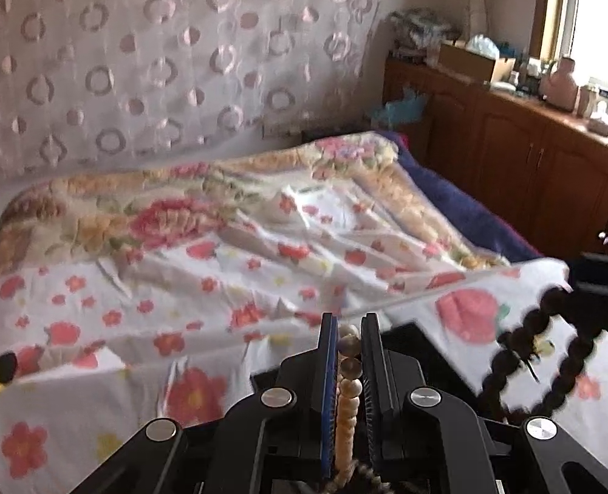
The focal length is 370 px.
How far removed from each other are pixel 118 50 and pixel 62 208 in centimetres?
98.3

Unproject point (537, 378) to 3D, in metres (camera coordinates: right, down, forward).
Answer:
(0.206, 0.122, 0.273)

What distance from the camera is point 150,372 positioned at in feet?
0.952

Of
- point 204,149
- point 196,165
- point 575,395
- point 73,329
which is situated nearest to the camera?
point 575,395

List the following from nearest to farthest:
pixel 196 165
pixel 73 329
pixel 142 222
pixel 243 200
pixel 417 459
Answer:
pixel 417 459 → pixel 73 329 → pixel 142 222 → pixel 243 200 → pixel 196 165

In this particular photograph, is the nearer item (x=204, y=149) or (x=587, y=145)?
(x=587, y=145)

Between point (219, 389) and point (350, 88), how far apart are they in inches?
79.77

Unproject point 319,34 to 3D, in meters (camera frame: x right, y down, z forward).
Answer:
(0.057, -1.125, 1.761)

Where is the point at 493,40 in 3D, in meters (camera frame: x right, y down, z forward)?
(1.034, -1.164, 1.662)

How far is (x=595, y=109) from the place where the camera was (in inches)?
42.69

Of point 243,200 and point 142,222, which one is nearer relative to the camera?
point 142,222

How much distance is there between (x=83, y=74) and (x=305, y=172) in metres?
1.262

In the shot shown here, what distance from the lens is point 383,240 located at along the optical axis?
857 mm

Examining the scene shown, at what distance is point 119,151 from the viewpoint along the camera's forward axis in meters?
1.740

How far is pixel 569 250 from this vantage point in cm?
120.0

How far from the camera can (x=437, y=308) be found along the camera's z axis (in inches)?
13.80

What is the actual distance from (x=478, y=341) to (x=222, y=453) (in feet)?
1.017

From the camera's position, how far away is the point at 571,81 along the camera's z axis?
1170 mm

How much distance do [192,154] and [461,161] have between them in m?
1.394

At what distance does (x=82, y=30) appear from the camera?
4.311 feet

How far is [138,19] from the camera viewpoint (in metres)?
1.402

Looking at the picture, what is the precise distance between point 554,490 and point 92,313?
2.647 feet

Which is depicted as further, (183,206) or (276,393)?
(183,206)
